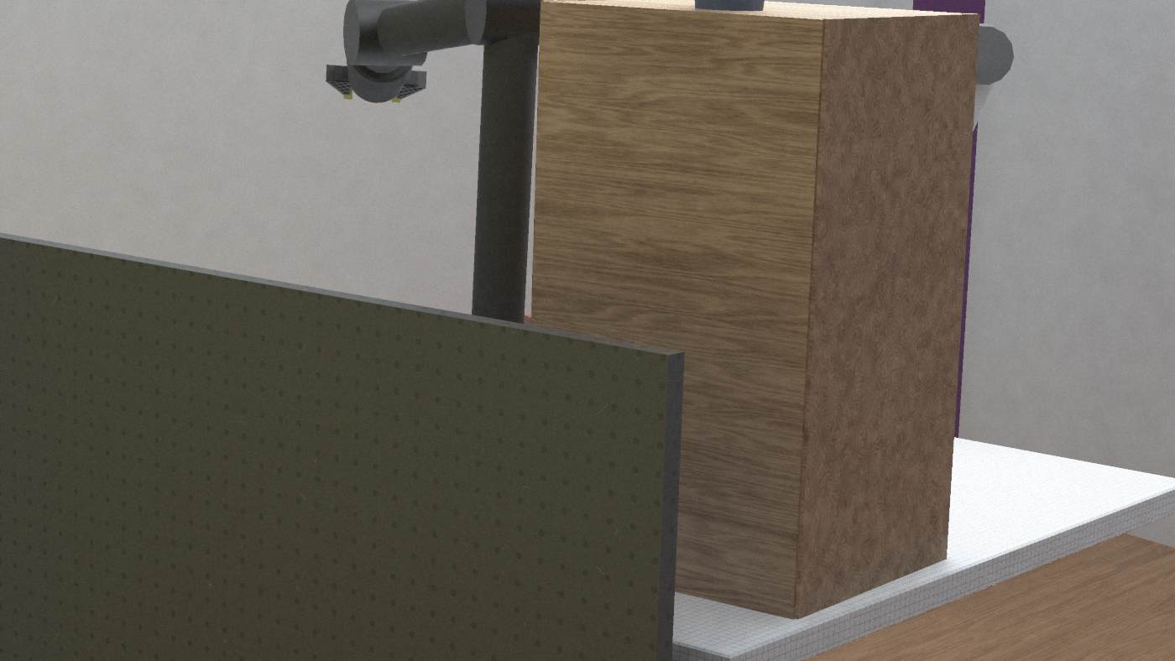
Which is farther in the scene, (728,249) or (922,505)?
(922,505)

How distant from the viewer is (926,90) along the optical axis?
209.1 centimetres

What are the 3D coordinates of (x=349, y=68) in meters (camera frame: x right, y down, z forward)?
(-0.251, -0.276, 2.556)

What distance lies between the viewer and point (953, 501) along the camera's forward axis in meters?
2.461

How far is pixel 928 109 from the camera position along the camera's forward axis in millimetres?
2099

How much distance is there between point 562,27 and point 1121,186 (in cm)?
373.6

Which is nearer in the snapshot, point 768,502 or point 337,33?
point 768,502

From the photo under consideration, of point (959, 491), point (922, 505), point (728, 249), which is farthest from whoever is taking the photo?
point (959, 491)

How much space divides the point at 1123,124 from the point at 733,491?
12.362ft

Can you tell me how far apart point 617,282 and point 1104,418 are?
3.815m

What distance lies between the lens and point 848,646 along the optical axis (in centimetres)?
474.5

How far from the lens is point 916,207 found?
2104 mm

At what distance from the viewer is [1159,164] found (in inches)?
217.45

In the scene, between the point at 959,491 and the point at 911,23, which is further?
the point at 959,491

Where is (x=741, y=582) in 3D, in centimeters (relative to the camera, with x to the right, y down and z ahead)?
(13.1, 21.4, 205.9)

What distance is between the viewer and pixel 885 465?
83.53 inches

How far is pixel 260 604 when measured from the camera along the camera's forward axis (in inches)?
82.66

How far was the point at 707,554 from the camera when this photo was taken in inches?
81.76

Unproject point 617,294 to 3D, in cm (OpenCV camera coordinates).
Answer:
(2.6, -3.2, 210.1)

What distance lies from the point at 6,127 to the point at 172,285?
9.531 feet

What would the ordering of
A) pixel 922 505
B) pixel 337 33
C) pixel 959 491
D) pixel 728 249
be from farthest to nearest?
pixel 337 33
pixel 959 491
pixel 922 505
pixel 728 249

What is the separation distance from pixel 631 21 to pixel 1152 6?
3695mm

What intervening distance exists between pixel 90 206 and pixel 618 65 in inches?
123.57
